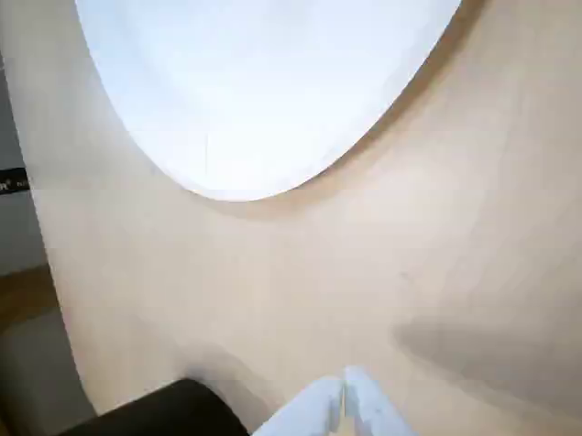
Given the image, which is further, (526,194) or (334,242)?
(334,242)

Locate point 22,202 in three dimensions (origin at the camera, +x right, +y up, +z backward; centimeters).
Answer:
(-49.3, 2.9, -55.1)

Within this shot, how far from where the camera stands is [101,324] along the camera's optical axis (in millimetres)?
257

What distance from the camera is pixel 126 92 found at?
0.491 ft

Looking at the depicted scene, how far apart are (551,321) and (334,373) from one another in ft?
0.213

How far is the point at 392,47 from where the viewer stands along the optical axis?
0.079m

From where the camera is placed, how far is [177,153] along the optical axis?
13.1 cm

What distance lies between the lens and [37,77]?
21.5 cm

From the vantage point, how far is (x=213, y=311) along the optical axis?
0.487 feet

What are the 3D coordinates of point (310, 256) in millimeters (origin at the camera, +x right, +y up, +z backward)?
(6, -13, -106)

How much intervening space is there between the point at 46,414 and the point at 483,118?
3.056ft

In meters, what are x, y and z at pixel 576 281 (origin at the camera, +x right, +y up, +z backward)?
(0.058, -0.013, -0.068)

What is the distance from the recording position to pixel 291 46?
0.100 m

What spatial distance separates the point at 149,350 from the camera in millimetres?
204

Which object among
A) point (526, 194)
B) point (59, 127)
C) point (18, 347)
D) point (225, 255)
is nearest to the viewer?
point (526, 194)

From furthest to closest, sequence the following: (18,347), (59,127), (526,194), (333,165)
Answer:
(18,347)
(59,127)
(333,165)
(526,194)

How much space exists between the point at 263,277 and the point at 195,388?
0.092m

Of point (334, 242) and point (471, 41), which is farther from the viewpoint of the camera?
point (334, 242)

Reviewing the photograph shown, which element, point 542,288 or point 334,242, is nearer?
point 542,288

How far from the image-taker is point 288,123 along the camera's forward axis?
3.87 inches

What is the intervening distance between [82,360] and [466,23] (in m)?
0.410

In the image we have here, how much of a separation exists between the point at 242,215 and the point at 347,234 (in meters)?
0.045

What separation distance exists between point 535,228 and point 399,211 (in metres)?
0.028
